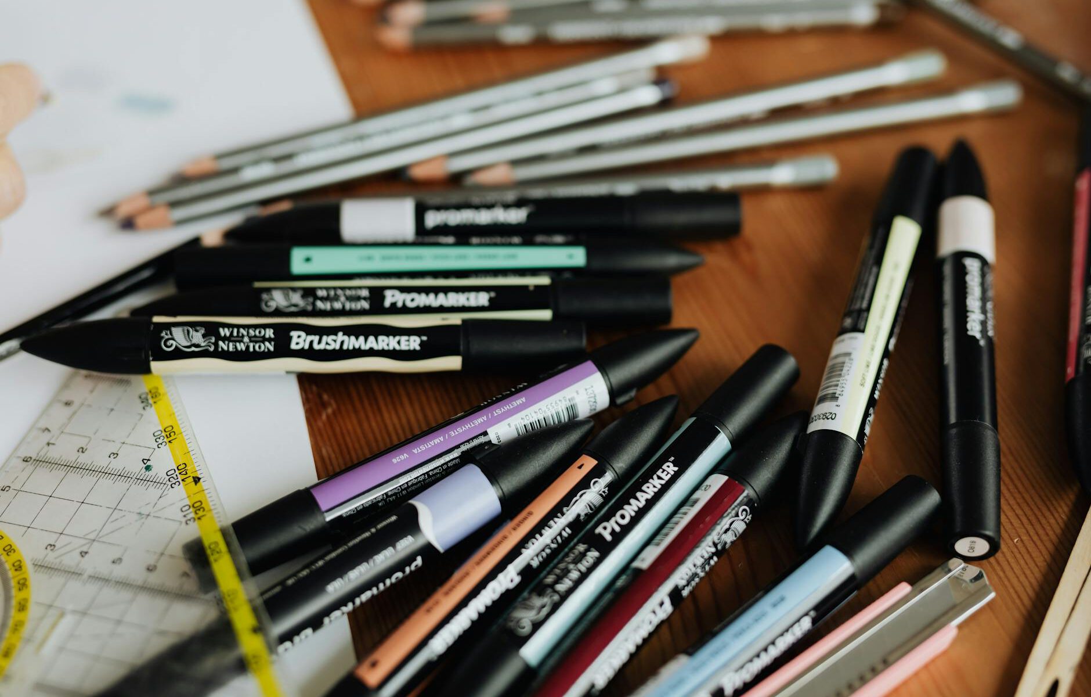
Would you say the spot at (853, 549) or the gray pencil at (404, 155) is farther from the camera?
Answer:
The gray pencil at (404, 155), it's more distant.
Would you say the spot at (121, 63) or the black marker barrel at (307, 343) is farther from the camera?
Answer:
The spot at (121, 63), it's more distant.
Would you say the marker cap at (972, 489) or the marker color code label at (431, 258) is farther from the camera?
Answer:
The marker color code label, it's more distant.
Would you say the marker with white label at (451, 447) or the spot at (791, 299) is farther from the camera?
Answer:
The spot at (791, 299), it's more distant.
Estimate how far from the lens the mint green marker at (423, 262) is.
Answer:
The depth is 32.6 centimeters.
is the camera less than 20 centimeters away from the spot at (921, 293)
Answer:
No
